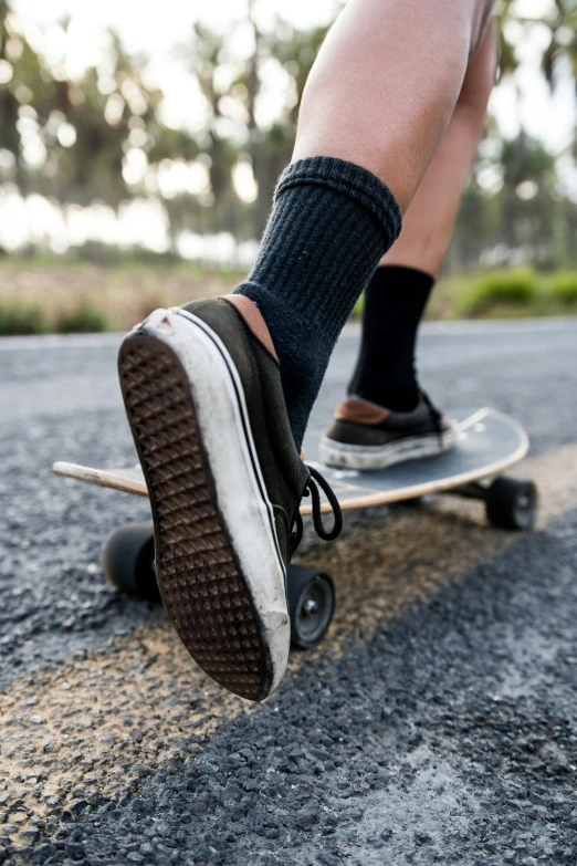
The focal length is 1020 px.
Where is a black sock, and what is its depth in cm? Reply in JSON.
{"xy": [318, 267], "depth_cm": 73.6}
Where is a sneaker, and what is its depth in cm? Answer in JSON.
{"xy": [221, 484], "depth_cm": 66.6}
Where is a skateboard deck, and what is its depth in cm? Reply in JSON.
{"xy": [385, 484], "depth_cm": 100.7}
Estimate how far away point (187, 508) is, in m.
0.677
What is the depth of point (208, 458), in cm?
66.2
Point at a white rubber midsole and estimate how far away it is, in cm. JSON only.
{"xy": [231, 470], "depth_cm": 67.0}
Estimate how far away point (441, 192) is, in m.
1.095
